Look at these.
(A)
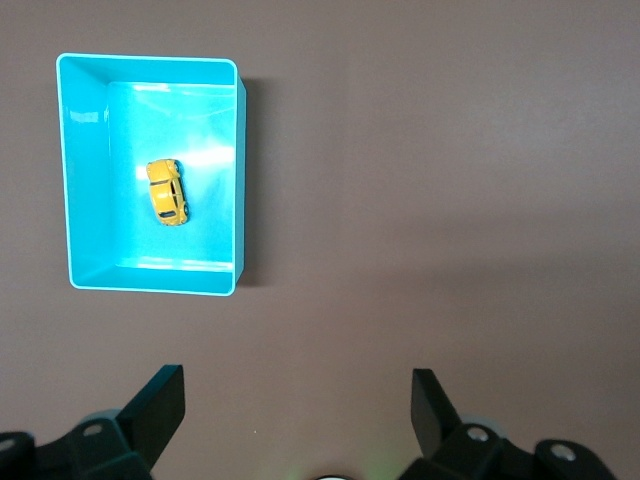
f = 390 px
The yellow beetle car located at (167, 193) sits 595 millimeters from the camera.
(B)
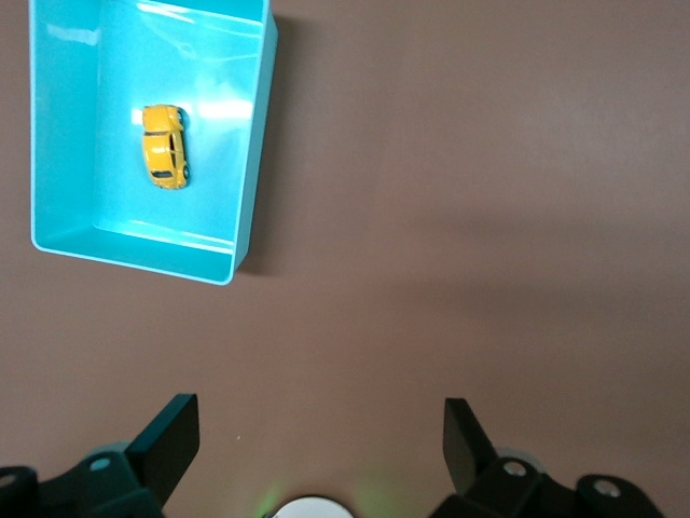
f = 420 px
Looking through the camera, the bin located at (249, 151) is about 467 millimeters away.
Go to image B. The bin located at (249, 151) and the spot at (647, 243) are 536 millimeters apart.
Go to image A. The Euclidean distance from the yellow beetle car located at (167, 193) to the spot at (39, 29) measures 322 millimeters.
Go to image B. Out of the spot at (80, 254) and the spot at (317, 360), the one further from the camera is the spot at (317, 360).
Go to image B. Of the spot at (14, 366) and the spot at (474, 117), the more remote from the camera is the spot at (14, 366).
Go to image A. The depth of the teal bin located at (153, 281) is 591 millimeters.
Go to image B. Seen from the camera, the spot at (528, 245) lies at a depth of 569 millimeters.
